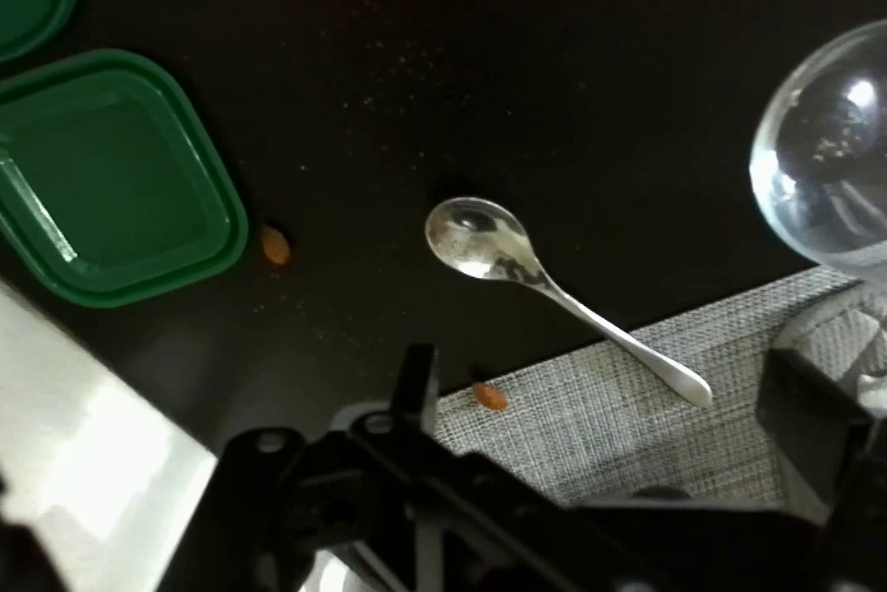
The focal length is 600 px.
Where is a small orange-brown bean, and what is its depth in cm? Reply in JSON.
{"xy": [274, 241], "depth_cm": 25.7}
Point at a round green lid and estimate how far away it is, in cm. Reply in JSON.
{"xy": [1, 27], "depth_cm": 21.3}
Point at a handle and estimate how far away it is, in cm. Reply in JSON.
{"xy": [676, 375], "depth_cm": 30.1}
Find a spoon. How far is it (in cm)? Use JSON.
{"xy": [475, 233], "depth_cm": 24.8}
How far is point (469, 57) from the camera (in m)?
0.235
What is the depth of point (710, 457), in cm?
33.0
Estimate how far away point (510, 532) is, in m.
0.081
